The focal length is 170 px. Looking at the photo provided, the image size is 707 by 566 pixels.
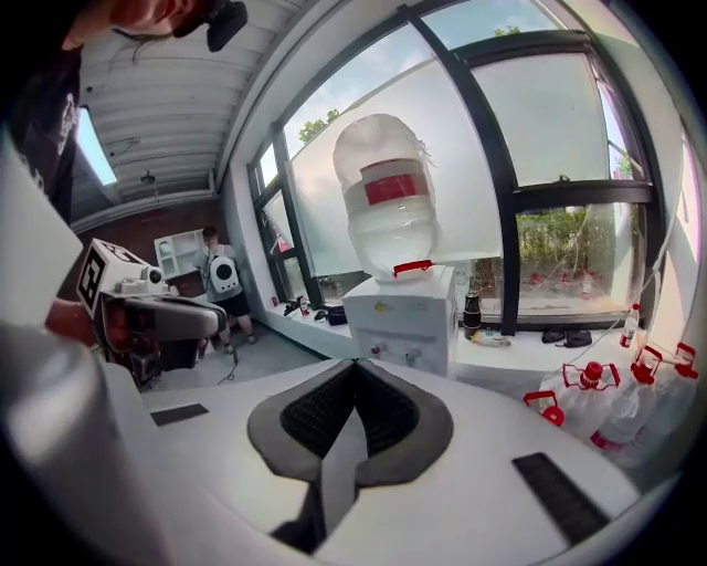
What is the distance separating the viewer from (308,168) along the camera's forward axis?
4.476 ft

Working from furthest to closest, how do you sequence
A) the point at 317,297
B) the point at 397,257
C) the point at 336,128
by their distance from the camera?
the point at 317,297, the point at 336,128, the point at 397,257

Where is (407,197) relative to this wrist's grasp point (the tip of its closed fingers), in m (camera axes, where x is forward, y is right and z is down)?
(0.265, 0.132, -0.251)

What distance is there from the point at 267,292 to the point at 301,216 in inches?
50.92

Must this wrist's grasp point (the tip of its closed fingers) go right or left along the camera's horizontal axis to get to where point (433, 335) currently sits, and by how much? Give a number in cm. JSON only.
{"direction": "right", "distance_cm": 19.7}

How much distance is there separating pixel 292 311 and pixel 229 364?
1.053 metres

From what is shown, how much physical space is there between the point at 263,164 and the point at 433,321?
2.706 m

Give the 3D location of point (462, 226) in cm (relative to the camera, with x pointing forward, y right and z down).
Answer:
(76.9, 56.2, -27.8)

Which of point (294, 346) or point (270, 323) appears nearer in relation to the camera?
point (294, 346)

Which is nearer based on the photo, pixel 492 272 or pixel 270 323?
pixel 492 272

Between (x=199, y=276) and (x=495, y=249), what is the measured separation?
3691 mm

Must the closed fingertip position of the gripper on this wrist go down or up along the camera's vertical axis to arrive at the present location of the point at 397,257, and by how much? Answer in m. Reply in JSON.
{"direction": "up", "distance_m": 0.111}

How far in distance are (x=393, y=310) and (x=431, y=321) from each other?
9.5 centimetres

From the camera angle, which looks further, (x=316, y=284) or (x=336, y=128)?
(x=316, y=284)

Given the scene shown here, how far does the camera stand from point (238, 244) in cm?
227.9

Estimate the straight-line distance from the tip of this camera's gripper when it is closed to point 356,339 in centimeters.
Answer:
45.6

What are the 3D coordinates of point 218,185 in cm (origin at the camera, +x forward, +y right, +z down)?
(224.2, -243.1, -166.9)

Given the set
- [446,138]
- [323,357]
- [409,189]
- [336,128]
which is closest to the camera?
[409,189]

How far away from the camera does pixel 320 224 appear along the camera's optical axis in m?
1.478

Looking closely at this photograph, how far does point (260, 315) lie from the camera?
2538mm

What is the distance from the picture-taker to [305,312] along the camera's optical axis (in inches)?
64.05

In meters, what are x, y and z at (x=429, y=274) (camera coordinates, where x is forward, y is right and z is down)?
(0.470, 0.219, -0.013)

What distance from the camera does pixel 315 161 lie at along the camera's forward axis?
1.293 m

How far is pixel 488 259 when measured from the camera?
29.29 inches

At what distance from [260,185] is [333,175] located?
1543 mm

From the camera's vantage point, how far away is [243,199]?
2.014m

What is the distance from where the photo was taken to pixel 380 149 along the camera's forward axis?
0.355 metres
